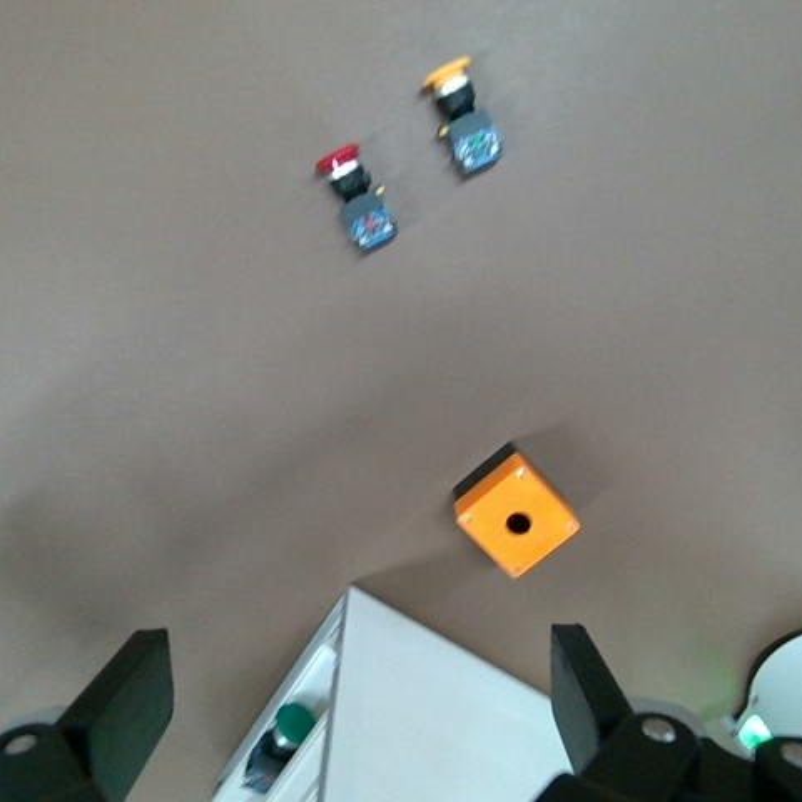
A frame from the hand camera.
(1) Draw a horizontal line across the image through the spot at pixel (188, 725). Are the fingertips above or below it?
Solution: above
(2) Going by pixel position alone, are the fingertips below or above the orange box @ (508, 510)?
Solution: below
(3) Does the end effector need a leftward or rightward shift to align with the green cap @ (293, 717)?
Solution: left
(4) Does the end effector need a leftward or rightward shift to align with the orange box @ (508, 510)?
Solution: right
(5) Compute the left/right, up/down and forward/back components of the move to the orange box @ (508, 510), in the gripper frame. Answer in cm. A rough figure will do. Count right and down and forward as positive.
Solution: 10, 7, 37
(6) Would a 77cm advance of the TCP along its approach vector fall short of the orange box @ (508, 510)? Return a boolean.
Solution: false
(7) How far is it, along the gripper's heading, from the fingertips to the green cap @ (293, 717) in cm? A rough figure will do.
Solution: 36
